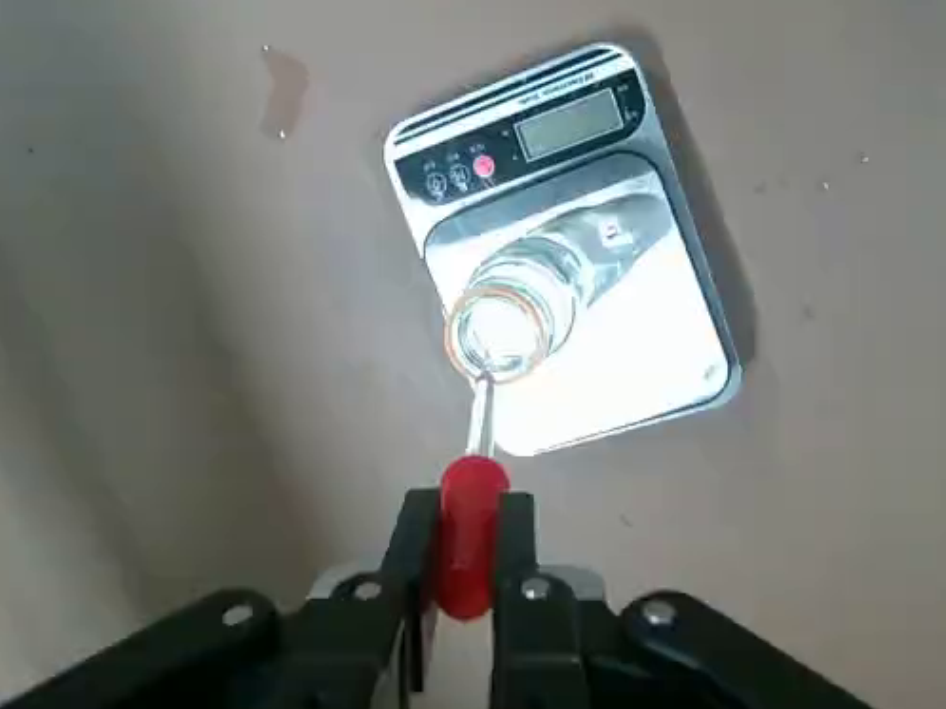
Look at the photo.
After a 7 in push forward along its pointing axis, is the end effector still shy of the balance located at (555, 143)? Return JSON.
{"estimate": true}
What left/right and up/down correction puts the balance located at (555, 143) dead ahead of the jaws (inches)? Return JSON. Use signs: + is right and down.
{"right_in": 1.2, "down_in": -3.7}
